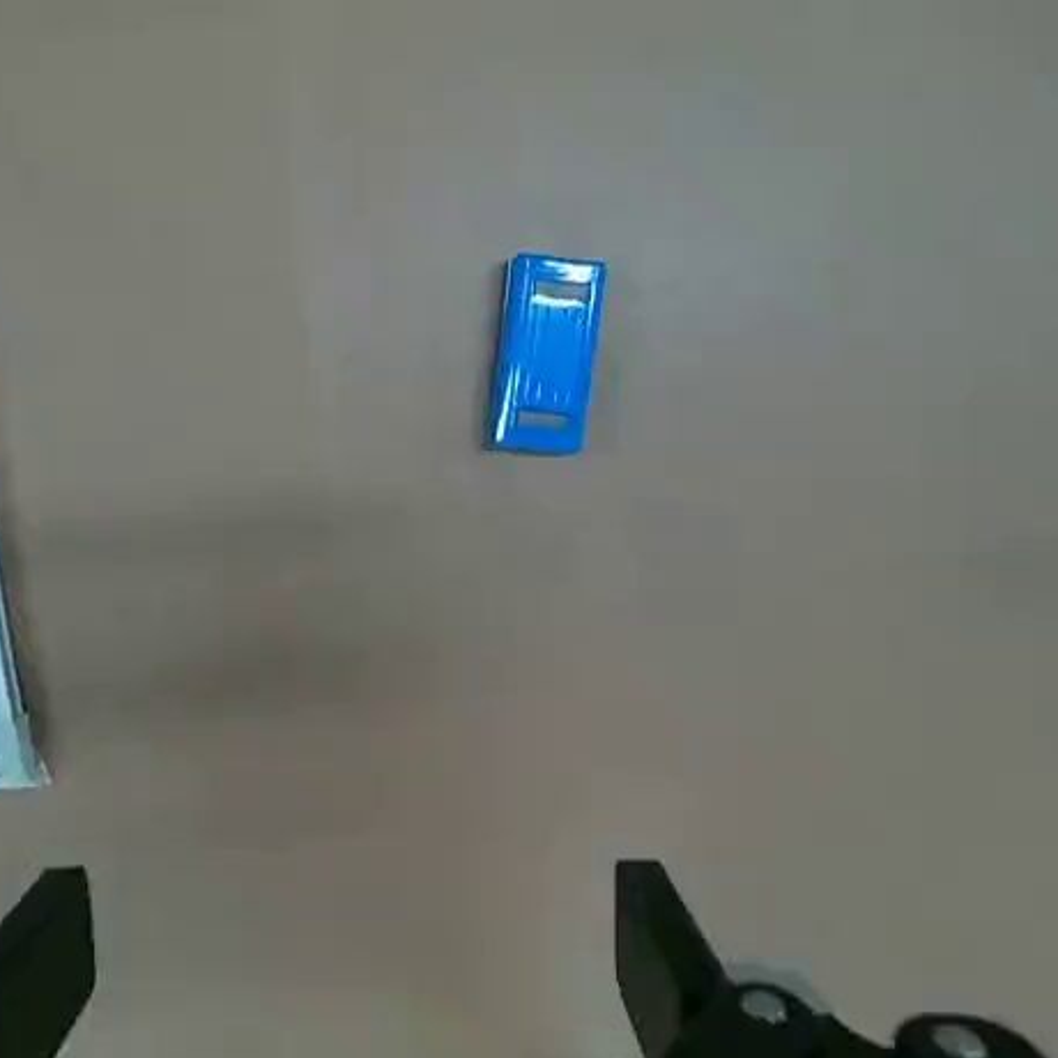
[request] At what distance from the camera does the blue eraser @ (553, 293) appear?
1) 36.1 inches 2) 10.5 inches 3) 19.5 inches
[reply] 3
[request] How wide does the hand have to open to take the blue eraser @ (553, 293)?
1) 2.1 inches 2) 4.2 inches 3) 8.6 inches 4) 17.5 inches
[reply] 1
[request] From end to end, how long is the blue eraser @ (553, 293)?
1) 2.2 inches 2) 4.2 inches
[reply] 2
